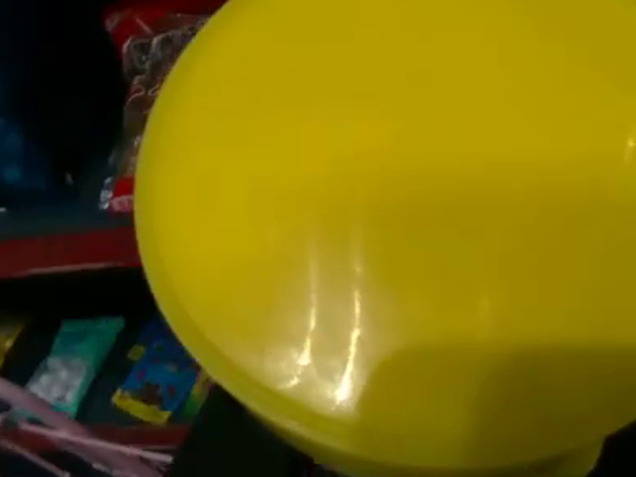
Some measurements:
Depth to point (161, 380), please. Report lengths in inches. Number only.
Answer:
36.1
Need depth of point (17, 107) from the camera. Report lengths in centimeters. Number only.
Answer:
64.9
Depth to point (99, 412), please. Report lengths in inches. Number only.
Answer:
37.2
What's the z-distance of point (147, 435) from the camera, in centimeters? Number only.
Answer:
88.3
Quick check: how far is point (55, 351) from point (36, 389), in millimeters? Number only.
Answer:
75
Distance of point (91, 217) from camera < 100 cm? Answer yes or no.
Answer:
Yes
